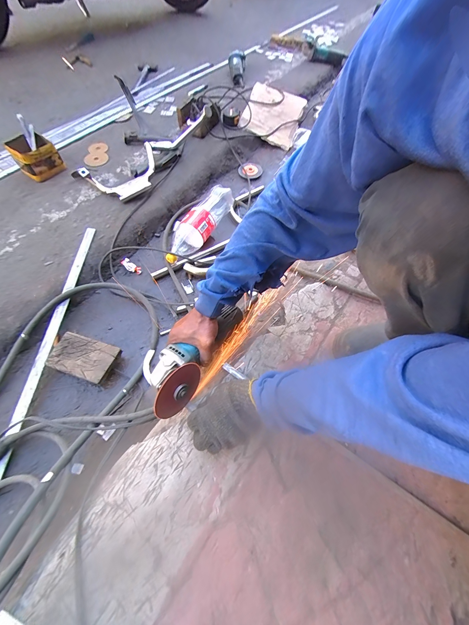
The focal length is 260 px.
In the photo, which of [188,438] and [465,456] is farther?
[188,438]

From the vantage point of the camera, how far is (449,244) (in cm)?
17.1

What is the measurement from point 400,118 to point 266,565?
540mm

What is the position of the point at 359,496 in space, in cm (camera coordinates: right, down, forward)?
(19.9, 29.2, 40.9)

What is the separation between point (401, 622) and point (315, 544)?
13.2 cm

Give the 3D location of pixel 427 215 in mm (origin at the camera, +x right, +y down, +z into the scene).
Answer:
(135, -68, 180)

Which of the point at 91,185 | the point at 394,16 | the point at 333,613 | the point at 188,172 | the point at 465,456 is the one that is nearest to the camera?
the point at 465,456

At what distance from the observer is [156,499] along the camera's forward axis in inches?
15.82

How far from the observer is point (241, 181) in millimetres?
1033

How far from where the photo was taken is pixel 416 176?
0.193m

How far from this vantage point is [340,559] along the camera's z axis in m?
0.375

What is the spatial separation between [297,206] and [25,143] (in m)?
1.009

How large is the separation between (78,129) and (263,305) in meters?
1.087

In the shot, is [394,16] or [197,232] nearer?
[394,16]

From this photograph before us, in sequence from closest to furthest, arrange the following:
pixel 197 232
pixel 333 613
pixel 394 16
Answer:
pixel 394 16
pixel 333 613
pixel 197 232

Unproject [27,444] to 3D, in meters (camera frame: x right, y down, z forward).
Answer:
(-0.443, 0.283, 0.553)

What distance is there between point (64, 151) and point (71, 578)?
1.193 meters

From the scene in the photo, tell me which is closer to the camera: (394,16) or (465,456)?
(465,456)

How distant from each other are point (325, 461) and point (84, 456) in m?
0.488

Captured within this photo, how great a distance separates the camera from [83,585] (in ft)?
1.160

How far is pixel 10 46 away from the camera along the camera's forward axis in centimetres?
147.0

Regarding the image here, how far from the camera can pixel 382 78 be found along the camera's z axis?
0.605ft

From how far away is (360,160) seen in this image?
9.04 inches
